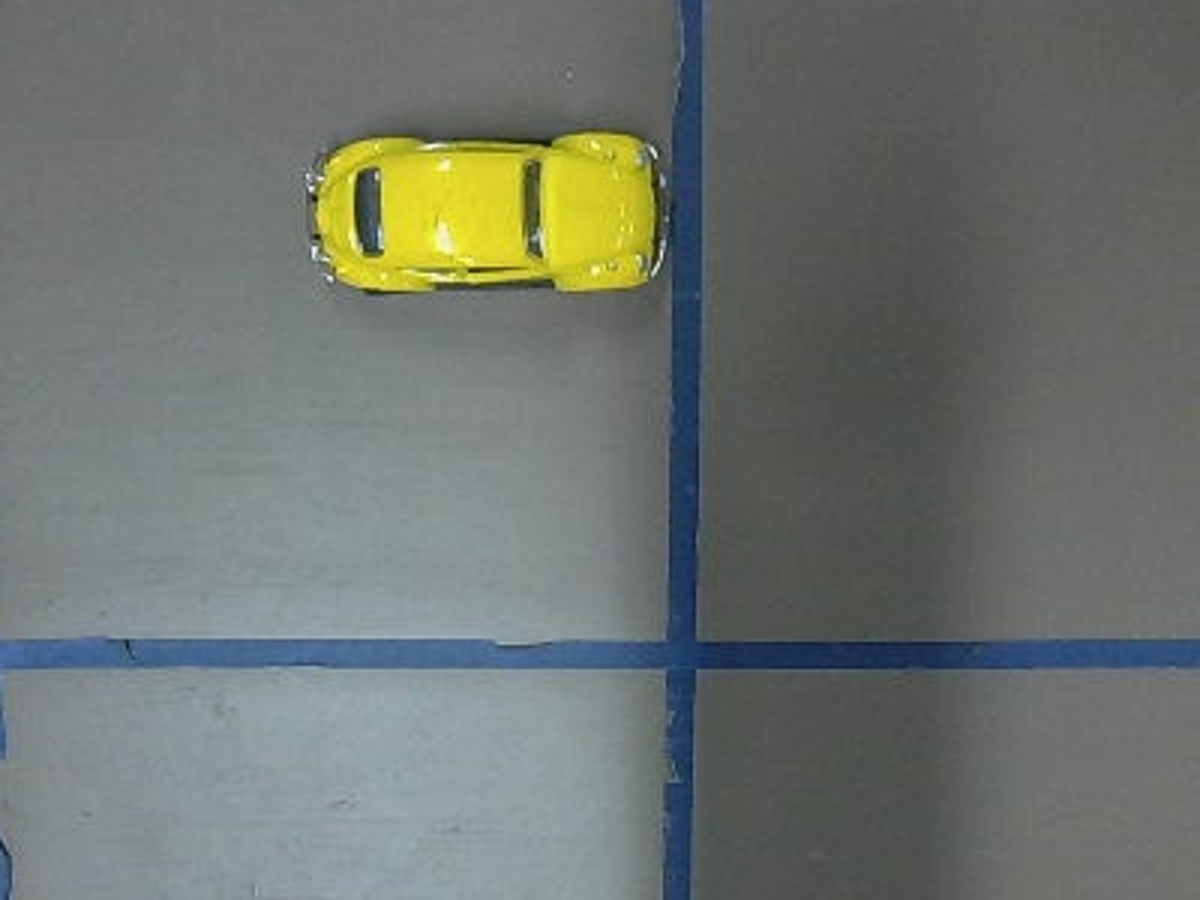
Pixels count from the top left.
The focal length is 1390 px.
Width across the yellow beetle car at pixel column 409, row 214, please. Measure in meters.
I'd estimate 0.042 m.
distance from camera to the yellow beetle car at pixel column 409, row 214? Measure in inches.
16.5 in from the camera.
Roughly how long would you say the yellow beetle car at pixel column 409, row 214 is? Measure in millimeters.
111 mm or so.
